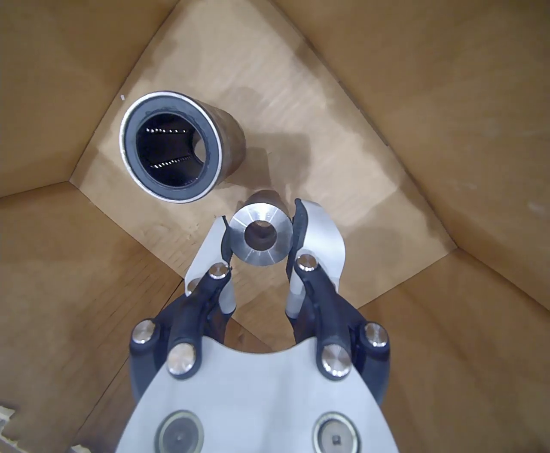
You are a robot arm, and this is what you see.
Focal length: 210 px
Need the closer of the small shiny tube seen at (261, 237) and point (243, 191) to the camera.
The small shiny tube seen at (261, 237).
How far is point (226, 407) to point (289, 330)? In centimeters, please.
19.3 cm.
Along the viewing direction, how far away is point (459, 314)? In centimeters, please.
13.5 cm.
Check whether point (289, 330) lies at a greater depth than point (151, 139).
Yes.
Looking at this photo, what's the depth of point (226, 407)? In centimeters, please.
4.9 cm.
Can you tell how far point (151, 264) is from the camera? In centimeters, please.
19.1 cm.
Quick one: depth of point (418, 369)? In centimeters, please.
13.0 cm.
Can you estimate how far point (151, 139) is from the small shiny tube seen at (261, 237)? In centimeters, please.
7.7 cm.
